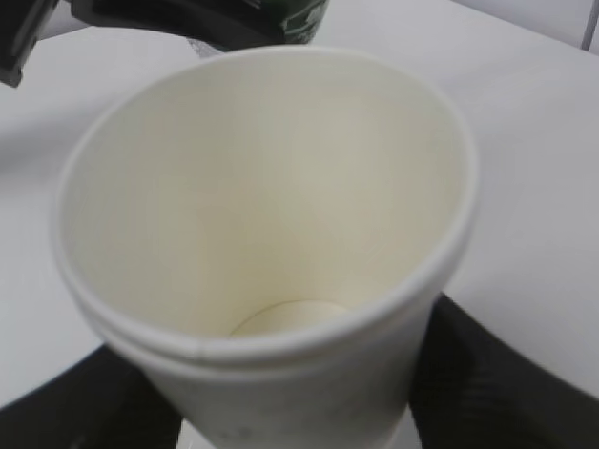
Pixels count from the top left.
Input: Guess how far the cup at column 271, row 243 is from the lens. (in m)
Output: approx. 0.141m
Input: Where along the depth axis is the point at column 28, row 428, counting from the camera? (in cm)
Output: approx. 6.5cm
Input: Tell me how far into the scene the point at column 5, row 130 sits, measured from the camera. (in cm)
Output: approx. 41.1cm
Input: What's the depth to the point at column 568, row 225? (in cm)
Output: approx. 24.7cm
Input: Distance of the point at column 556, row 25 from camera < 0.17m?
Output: no
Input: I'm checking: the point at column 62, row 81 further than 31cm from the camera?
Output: yes
